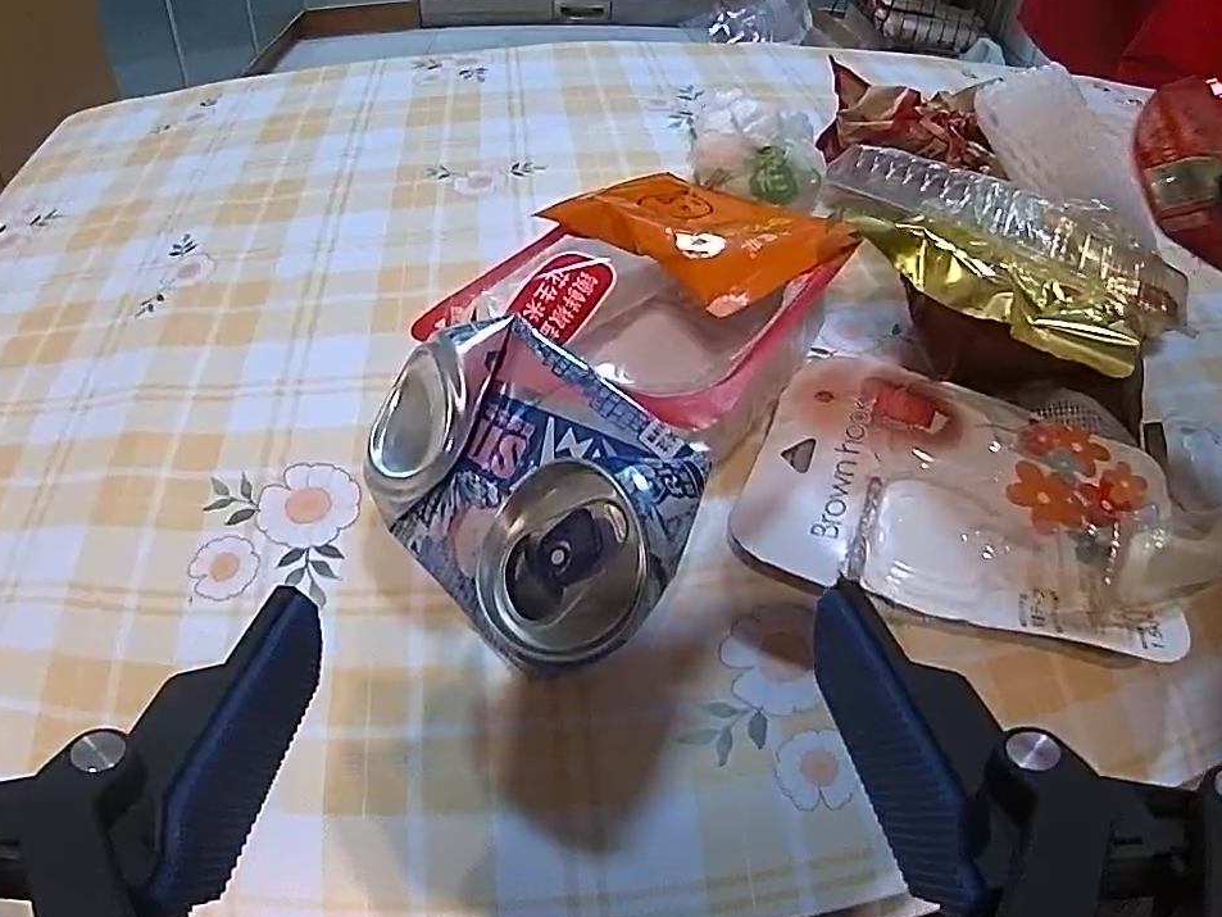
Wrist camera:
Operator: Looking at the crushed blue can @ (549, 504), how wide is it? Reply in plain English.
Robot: Roughly 7.8 centimeters.
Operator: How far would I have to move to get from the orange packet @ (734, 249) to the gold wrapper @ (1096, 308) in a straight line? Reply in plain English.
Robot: Somewhere around 13.0 centimeters.
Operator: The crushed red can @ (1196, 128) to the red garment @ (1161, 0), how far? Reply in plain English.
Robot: Around 66.7 centimeters, point to point.
